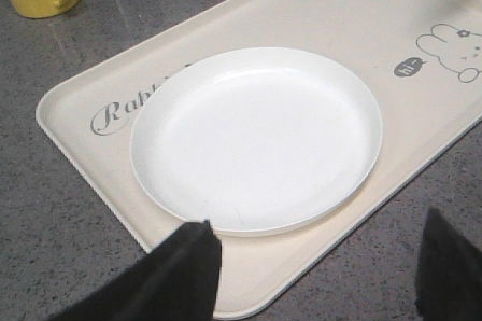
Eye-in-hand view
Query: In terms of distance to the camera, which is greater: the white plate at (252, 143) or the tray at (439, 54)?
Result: The tray
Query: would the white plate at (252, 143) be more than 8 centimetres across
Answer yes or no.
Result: Yes
